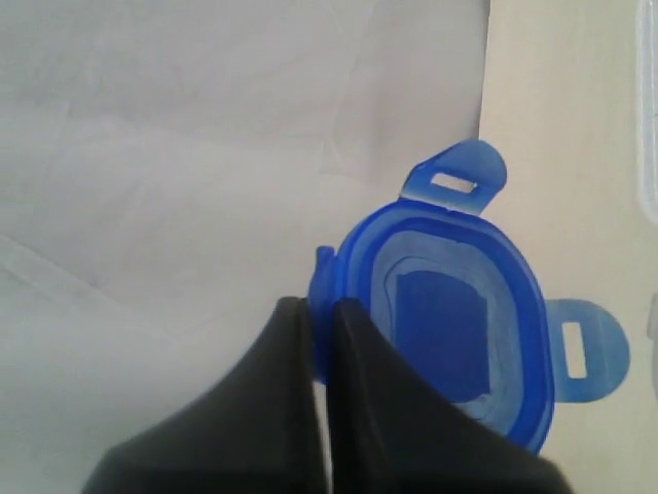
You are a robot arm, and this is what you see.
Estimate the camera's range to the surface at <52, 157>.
48.8 centimeters

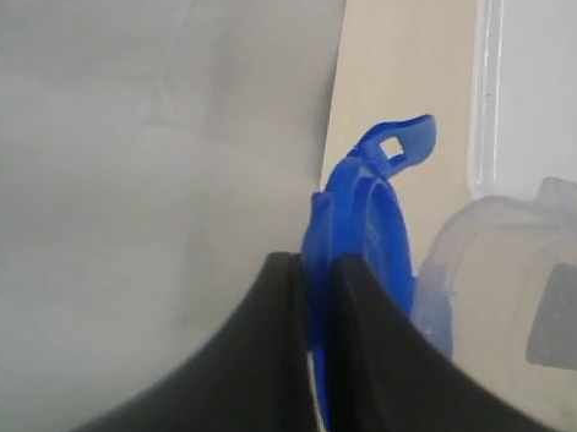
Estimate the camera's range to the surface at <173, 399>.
6.8 centimeters

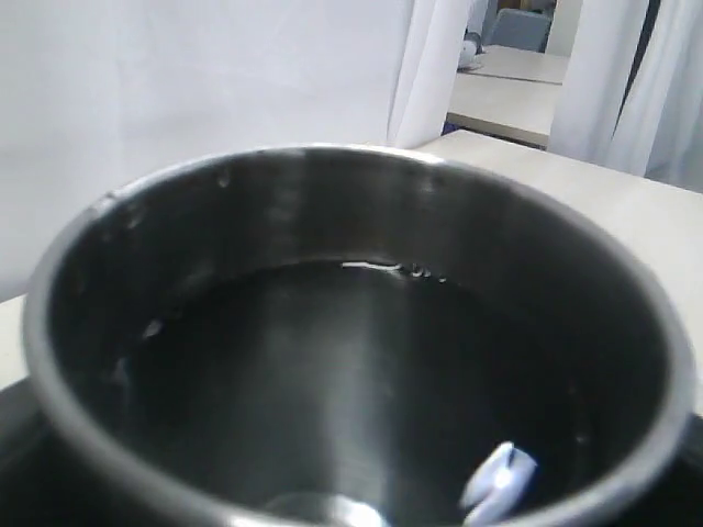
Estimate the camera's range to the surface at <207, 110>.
58.0 centimeters

